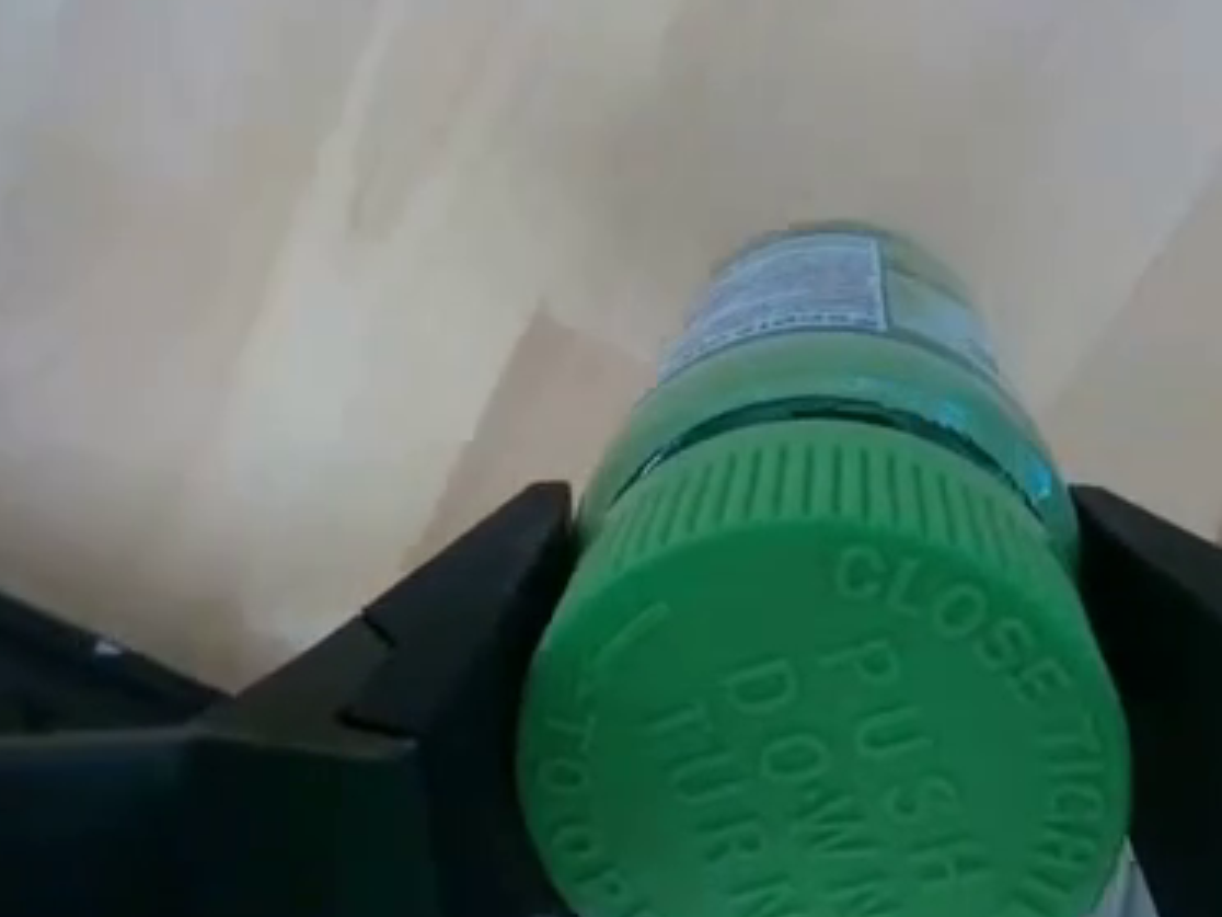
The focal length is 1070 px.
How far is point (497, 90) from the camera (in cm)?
18.1
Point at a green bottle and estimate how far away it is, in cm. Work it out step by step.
Position in the image: (822, 728)
Opposite edges: (571, 584), (1070, 580)
Apparent size = √((1070 - 571)² + (584 - 580)²) = 499 px
Actual size ≈ 3.6 cm
Distance from the camera = focal length × actual size / apparent size = 1070 × 3.6 / 499 = 7.7 cm
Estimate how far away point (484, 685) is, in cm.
7.3
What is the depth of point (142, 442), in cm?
20.4
